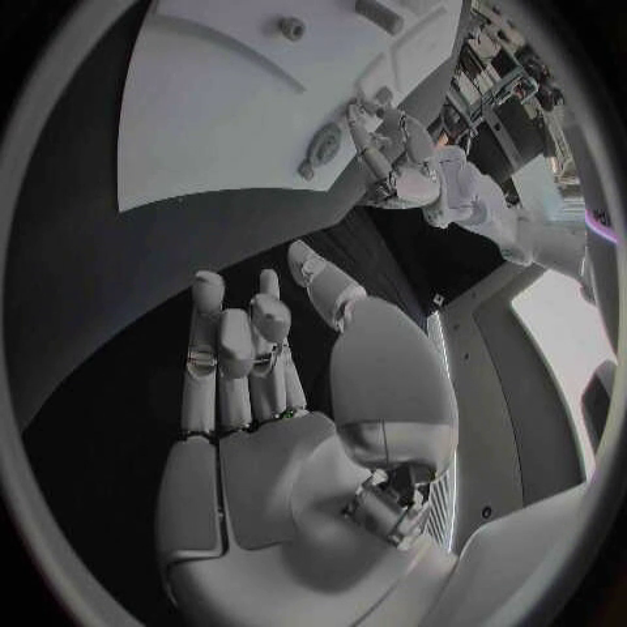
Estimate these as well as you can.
Point (x=269, y=195) lies at roughly 24.6 centimeters from the camera.
Point (x=221, y=226) has a depth from the camera of 21.5 centimeters.
The camera is separated from point (x=288, y=182) by 24.1 centimeters.
In this image, the depth of point (x=277, y=238) is roughly 41.7 centimeters.
Point (x=277, y=238) and point (x=259, y=184) are 21.9 centimeters apart.
Point (x=271, y=182) is at a depth of 21.2 centimeters.
In this image, the depth of point (x=295, y=141) is roughly 17.7 centimeters.
